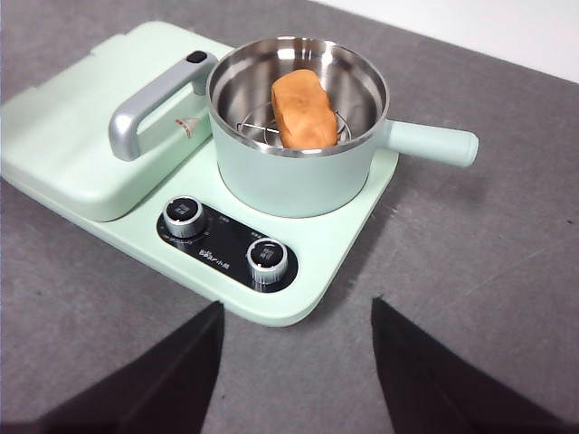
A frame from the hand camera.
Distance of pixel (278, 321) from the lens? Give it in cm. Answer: Depth: 32.0 centimetres.
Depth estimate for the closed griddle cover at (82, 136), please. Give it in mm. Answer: About 378 millimetres.
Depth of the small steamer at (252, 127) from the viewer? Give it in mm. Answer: Close to 395 millimetres.
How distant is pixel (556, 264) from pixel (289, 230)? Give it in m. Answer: Approximately 0.282 metres.
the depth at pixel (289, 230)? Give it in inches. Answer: 14.4 inches.
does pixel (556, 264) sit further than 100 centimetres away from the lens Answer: No
